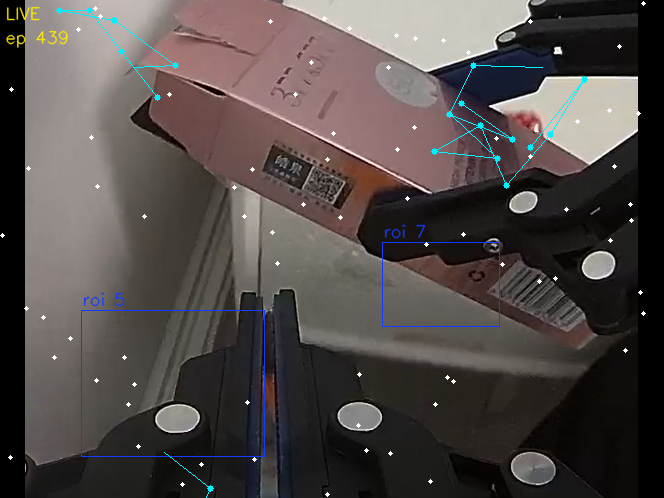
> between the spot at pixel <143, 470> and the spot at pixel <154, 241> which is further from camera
The spot at pixel <154, 241>
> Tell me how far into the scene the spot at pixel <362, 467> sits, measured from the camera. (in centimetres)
Approx. 7.6cm
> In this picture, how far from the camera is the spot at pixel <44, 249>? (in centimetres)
Approx. 34.1cm
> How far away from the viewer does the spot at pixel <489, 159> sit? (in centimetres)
Approx. 16.7cm
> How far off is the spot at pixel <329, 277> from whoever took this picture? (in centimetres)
Approx. 46.3cm
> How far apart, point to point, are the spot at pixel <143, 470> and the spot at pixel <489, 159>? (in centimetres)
Approx. 13.7cm
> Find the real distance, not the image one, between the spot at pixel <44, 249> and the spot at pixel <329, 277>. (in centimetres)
Approx. 22.7cm
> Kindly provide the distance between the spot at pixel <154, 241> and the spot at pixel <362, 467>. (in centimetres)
Approx. 52.5cm
